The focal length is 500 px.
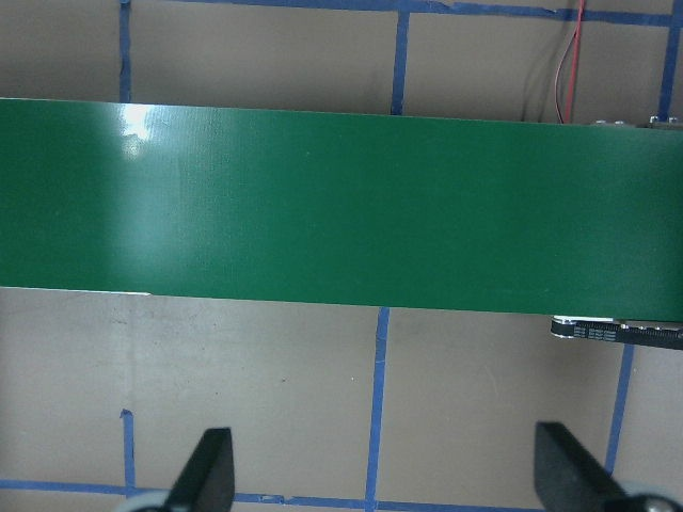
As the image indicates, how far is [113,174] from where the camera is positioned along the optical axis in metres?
0.381

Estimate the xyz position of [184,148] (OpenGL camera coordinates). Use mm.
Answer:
(-121, 82, -377)

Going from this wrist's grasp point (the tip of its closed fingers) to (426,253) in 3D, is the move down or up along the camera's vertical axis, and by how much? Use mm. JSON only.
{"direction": "up", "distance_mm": 60}

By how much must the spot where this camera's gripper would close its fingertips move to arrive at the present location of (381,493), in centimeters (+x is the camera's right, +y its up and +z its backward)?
(2.6, -18.3, -34.3)

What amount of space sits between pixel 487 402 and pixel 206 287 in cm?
29.1

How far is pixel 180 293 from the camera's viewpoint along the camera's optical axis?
39.5 centimetres

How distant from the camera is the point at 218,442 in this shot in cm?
13.4

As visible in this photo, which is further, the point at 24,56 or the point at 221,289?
the point at 24,56

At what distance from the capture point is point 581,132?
14.61 inches

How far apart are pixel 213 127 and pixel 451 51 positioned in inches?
8.50

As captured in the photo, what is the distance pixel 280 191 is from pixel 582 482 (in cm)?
30.4

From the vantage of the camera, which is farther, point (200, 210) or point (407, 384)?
point (407, 384)

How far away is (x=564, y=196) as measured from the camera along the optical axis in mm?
380

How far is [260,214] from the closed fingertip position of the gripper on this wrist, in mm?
253

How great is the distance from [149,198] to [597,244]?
34.9cm

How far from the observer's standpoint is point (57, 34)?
433 mm

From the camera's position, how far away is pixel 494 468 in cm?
49.8

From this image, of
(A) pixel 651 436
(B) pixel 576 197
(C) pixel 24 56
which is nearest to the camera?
(B) pixel 576 197

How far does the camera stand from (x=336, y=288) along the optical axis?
0.393 metres

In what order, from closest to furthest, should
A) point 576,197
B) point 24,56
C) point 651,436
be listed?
point 576,197 → point 24,56 → point 651,436

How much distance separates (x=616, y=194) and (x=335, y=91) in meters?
0.244

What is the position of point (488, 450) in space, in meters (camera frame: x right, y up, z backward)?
(0.144, -0.194, -0.495)

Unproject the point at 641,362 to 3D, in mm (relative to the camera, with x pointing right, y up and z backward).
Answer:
(288, -102, -478)

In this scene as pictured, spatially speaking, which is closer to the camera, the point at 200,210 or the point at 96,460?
the point at 200,210

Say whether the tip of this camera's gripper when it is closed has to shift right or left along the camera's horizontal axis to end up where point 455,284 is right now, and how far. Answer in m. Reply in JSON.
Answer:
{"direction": "right", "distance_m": 0.076}

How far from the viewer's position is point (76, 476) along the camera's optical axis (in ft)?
1.656

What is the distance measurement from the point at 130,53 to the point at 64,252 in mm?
183
